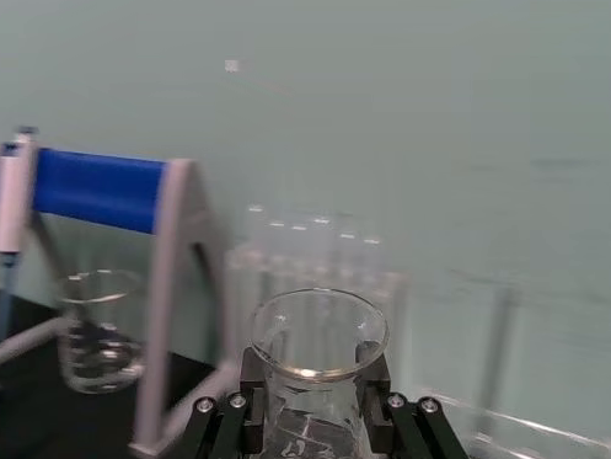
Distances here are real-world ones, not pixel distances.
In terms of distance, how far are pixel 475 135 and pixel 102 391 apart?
47.4cm

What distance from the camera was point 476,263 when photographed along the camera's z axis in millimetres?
424

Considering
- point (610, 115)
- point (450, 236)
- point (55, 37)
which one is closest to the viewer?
point (610, 115)

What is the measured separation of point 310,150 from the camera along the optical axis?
0.471 metres

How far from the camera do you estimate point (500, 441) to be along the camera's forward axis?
1.456 ft

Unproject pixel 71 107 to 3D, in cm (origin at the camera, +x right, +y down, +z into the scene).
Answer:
(-30.4, -15.9, 61.3)

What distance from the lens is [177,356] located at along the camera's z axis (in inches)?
24.61

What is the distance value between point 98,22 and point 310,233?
37.5 centimetres

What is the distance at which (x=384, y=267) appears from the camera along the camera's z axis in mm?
466

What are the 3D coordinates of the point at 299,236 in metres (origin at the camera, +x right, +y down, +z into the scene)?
(-0.006, 0.006, 0.436)

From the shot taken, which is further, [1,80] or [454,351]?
[1,80]

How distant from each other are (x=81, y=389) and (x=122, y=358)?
0.174ft

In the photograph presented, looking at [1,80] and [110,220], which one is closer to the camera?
[110,220]

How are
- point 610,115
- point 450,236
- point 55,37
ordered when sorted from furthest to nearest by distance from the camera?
1. point 55,37
2. point 450,236
3. point 610,115

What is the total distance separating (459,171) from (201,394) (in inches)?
13.82

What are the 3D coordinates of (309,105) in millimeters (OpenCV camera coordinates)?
(3, -119, 459)

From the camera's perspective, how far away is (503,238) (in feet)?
1.339

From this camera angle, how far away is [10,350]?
606mm

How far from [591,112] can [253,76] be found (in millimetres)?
297

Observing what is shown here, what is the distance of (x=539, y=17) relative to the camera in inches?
13.95

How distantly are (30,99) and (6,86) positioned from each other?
0.169 ft

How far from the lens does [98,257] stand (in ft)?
2.181

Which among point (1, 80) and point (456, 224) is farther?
point (1, 80)
